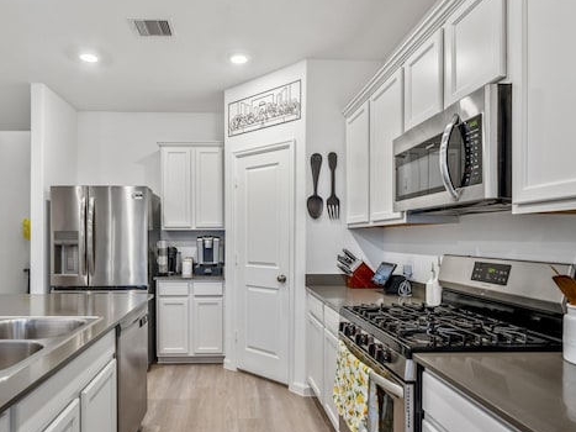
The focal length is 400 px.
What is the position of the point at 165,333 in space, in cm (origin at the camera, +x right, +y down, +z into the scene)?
(-125, 120, 389)

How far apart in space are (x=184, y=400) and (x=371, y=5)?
312 centimetres

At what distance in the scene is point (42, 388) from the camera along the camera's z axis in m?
1.12

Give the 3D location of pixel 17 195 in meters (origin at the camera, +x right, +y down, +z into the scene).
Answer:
(-3.81, -0.29, 5.23)

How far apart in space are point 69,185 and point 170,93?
141 centimetres

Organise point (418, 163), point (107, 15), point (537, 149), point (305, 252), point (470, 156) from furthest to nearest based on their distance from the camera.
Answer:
1. point (305, 252)
2. point (107, 15)
3. point (418, 163)
4. point (470, 156)
5. point (537, 149)

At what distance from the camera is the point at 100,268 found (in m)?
3.57

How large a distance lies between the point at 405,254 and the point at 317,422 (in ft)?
4.35

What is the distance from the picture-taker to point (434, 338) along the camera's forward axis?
4.97ft

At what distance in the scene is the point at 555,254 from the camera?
165 cm

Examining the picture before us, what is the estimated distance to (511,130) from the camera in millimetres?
1437

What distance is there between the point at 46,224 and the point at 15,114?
178 centimetres

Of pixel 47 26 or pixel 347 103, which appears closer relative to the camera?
pixel 47 26

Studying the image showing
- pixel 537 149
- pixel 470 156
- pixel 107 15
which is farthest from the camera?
pixel 107 15

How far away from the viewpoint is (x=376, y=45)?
318 centimetres

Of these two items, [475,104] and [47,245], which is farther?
[47,245]

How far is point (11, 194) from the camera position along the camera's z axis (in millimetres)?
5170

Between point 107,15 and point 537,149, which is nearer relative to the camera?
point 537,149

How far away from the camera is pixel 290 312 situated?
3305 mm

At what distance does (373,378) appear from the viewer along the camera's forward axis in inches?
64.4

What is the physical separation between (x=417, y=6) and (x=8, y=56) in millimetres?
3070

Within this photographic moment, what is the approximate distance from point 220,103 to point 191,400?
118 inches

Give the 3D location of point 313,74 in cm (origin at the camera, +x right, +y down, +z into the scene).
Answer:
(20, -117, 337)
